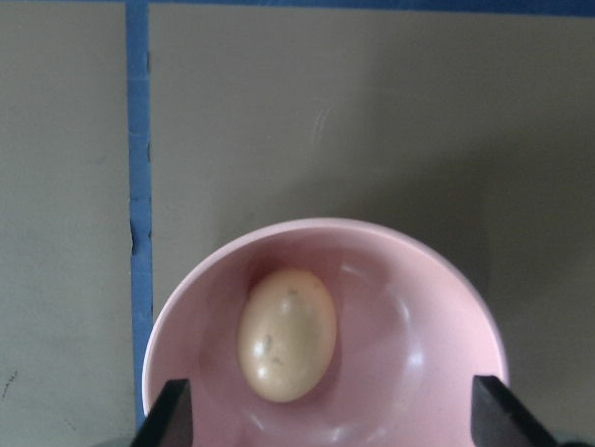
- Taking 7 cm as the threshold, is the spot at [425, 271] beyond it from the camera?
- Yep.
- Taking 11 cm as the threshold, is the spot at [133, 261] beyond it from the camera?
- Yep.
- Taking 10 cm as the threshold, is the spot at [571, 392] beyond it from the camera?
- Yep.
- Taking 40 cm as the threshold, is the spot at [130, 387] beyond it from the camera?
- Nope.
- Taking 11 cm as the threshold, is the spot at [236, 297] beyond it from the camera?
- Yep.
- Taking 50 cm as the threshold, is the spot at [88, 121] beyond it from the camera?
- Nope.
